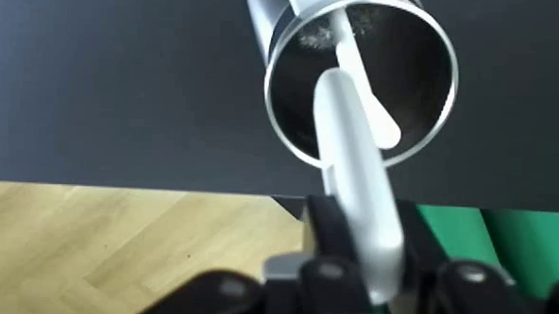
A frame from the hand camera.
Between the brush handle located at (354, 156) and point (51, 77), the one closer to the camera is the brush handle located at (354, 156).
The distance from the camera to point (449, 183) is 62.3 centimeters.
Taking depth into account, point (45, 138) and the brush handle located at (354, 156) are 45.8 centimeters apart.
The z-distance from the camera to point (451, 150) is 60.3 centimeters.
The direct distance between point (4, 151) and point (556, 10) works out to 45.6 centimeters.
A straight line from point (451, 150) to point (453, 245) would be 27.9 centimeters long.
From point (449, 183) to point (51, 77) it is 35.2 centimeters.
